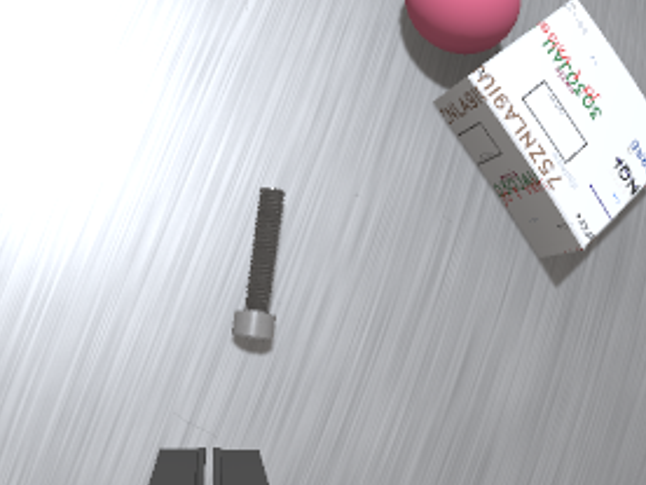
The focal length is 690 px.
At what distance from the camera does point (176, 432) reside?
0.650 ft

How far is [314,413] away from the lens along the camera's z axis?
0.211 meters

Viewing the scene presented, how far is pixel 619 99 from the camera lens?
8.92 inches

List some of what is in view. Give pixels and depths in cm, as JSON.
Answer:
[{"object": "box", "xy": [558, 130], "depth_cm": 21.7}, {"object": "bolt", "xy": [260, 270], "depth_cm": 20.3}]

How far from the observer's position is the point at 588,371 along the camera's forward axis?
0.242m

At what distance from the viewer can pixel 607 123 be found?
0.223 meters

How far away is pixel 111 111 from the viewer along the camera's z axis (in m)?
0.204
